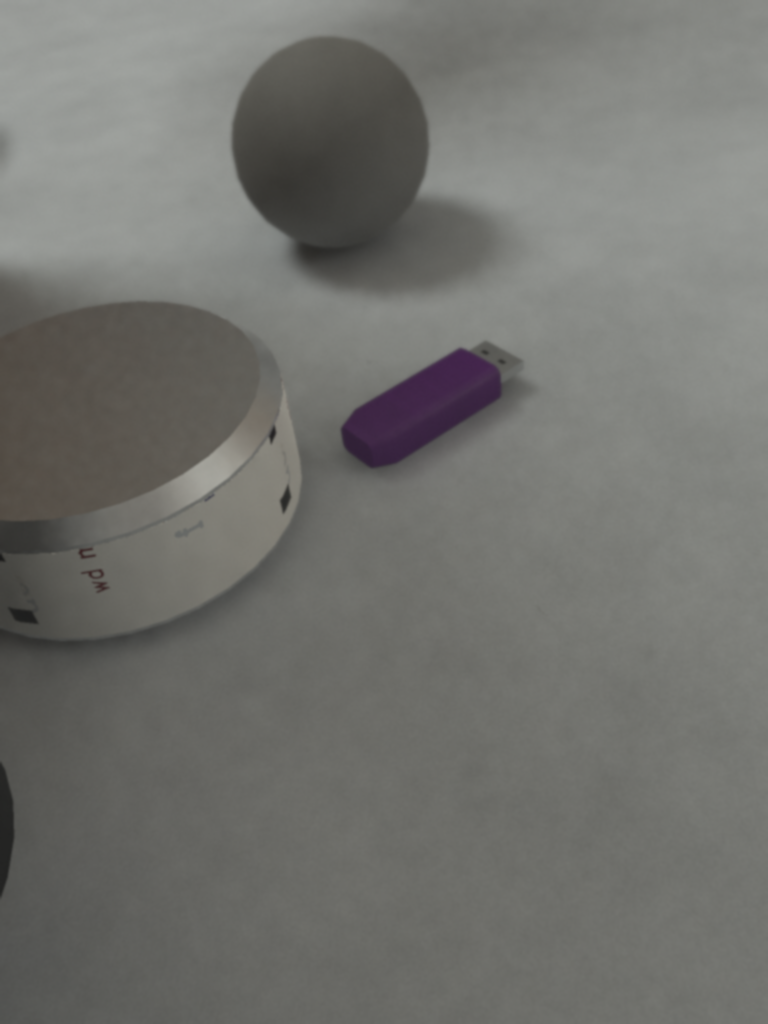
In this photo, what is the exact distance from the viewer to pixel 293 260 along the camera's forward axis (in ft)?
1.05

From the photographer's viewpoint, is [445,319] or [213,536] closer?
[213,536]

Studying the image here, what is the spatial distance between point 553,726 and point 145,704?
0.08m

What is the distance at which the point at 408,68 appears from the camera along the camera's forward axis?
1.416 feet

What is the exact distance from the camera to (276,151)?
283 mm

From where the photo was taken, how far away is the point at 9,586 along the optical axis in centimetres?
19.7

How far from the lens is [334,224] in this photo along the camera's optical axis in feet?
0.97

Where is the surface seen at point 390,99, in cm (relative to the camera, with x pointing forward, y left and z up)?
(28.4, -0.2, 11.8)

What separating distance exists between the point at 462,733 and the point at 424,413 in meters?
0.09

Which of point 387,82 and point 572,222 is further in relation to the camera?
point 572,222

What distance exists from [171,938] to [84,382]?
118 mm

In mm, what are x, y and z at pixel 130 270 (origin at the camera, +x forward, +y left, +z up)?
(327, 84, 80)

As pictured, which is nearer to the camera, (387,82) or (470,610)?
(470,610)

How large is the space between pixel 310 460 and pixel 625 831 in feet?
0.39

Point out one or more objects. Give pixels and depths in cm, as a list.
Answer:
- plug (428, 404): 24.1 cm
- can (136, 467): 19.6 cm

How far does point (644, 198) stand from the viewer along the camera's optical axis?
1.068 feet

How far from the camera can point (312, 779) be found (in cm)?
18.1

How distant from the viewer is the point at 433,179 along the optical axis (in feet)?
1.15
